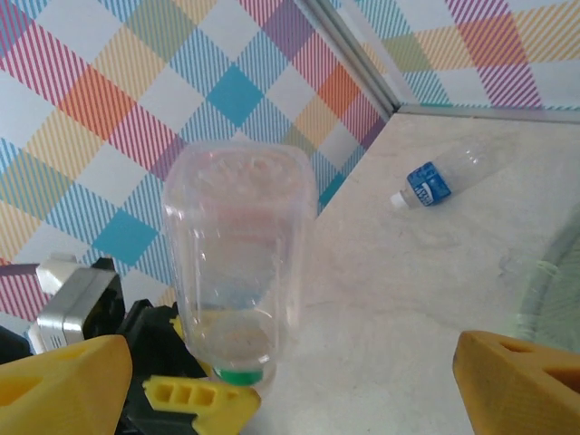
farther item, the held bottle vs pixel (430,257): pixel (430,257)
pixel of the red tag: can't see any red tag
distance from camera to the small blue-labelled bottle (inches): 22.0
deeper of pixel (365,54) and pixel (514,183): pixel (365,54)
